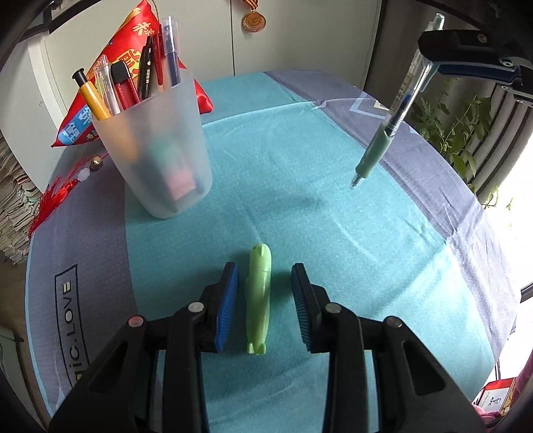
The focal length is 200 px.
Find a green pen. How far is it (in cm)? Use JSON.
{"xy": [258, 300], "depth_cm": 10.8}
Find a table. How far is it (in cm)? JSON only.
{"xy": [383, 250], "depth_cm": 13.6}
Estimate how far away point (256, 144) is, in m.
0.197
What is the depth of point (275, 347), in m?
0.101
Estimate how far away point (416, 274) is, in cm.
12.3
